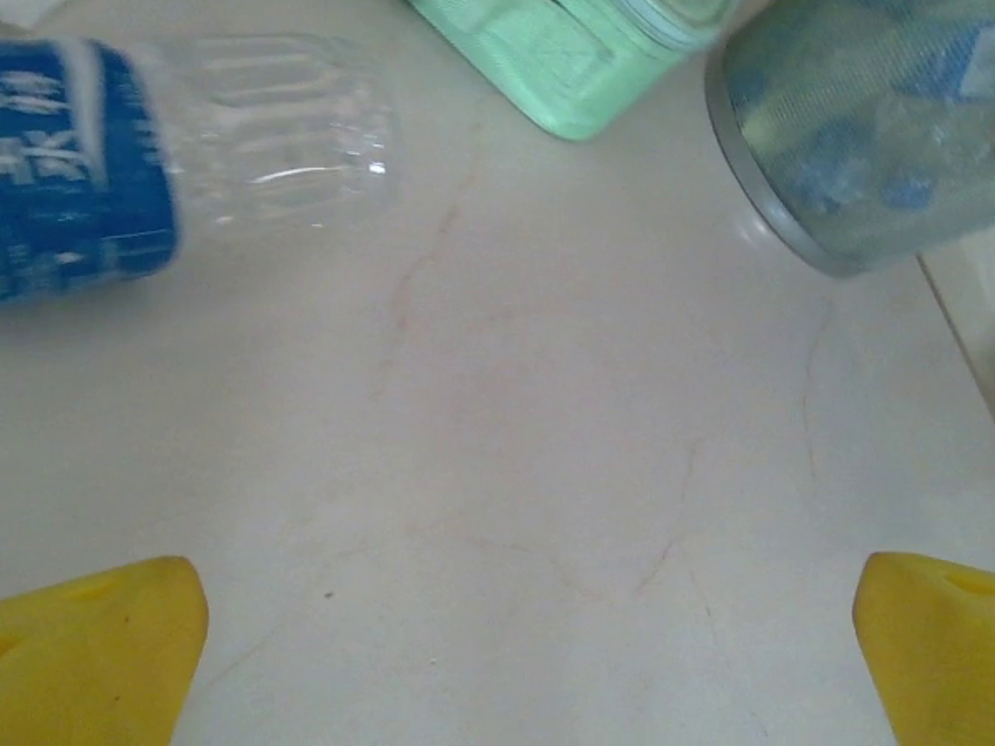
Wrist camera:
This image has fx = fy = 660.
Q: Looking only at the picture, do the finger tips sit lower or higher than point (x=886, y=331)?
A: Lower.
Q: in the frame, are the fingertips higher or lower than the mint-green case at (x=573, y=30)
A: Lower.
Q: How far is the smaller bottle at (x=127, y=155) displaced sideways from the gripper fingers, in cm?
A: Left 9.6 cm.
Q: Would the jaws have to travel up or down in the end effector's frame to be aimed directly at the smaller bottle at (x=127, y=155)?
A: Up.
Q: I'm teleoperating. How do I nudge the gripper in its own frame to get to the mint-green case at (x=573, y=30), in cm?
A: Right 2.2 cm, up 7.3 cm, forward 26.3 cm.
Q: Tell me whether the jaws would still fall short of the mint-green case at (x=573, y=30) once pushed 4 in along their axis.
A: Yes.
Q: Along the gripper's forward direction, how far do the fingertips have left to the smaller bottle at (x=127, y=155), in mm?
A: 90 mm.
